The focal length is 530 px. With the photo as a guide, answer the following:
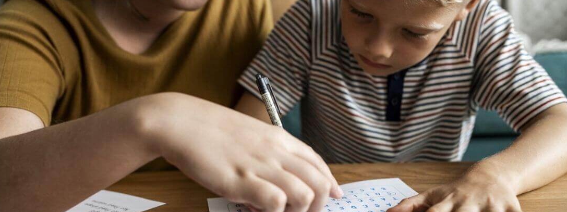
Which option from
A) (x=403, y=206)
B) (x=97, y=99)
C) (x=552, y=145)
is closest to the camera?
(x=403, y=206)

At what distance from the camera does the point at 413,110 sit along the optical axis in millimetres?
1023

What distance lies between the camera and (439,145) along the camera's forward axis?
108 cm

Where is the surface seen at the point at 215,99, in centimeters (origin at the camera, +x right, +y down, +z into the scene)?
(-14, -1, 109)

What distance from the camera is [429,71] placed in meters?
1.01

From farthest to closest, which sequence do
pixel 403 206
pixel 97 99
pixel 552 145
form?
1. pixel 97 99
2. pixel 552 145
3. pixel 403 206

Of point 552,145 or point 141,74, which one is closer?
point 552,145

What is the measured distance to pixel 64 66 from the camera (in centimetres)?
93

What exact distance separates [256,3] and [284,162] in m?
0.72

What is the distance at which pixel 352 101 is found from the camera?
1.04 meters

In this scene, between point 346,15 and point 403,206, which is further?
point 346,15

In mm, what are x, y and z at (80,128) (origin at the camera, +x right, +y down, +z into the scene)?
(-198, 22, 517)

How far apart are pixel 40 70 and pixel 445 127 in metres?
0.75

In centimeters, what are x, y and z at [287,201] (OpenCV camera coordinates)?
(0, 9, 49)

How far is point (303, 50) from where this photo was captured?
1.03 metres

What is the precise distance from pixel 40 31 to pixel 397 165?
64cm

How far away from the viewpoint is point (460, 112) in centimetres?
103

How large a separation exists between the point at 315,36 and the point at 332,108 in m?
0.15

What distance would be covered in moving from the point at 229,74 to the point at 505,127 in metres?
1.23

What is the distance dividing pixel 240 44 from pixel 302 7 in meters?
0.16

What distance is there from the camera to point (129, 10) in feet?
3.45

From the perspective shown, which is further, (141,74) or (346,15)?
(141,74)

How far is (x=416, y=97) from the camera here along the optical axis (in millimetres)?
1029
